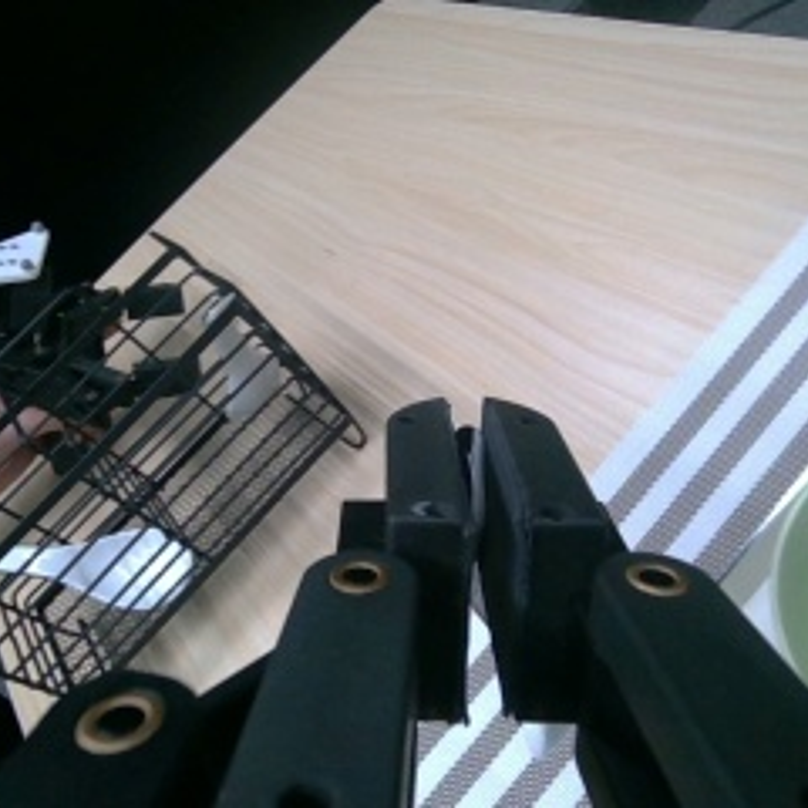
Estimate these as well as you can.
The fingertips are 0.22 m off the table.
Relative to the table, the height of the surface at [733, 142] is 0.00 m.
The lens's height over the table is 0.31 m.
